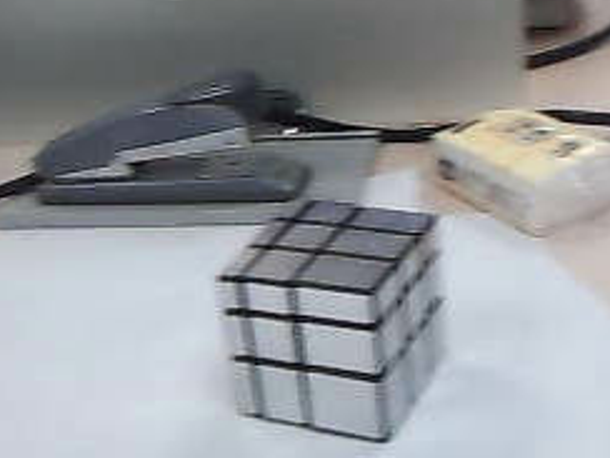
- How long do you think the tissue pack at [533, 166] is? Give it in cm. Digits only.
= 8.0
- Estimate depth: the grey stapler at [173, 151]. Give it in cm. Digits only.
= 55.0
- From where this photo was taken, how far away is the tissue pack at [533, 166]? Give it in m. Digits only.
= 0.496
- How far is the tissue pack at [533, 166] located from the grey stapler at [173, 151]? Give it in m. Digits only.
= 0.175
